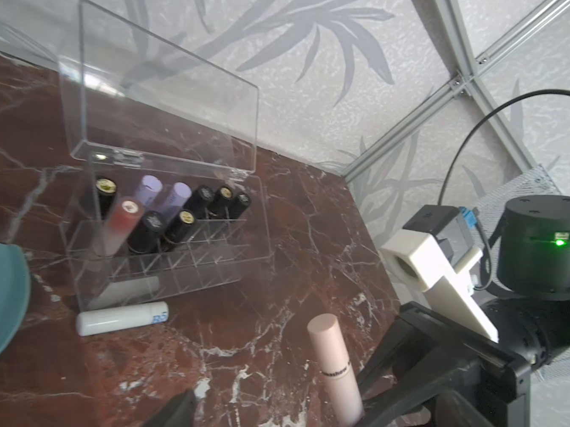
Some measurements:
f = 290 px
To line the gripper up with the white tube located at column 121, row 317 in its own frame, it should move 17 cm left and 8 cm down.
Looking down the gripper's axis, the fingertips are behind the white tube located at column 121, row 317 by 14 cm.
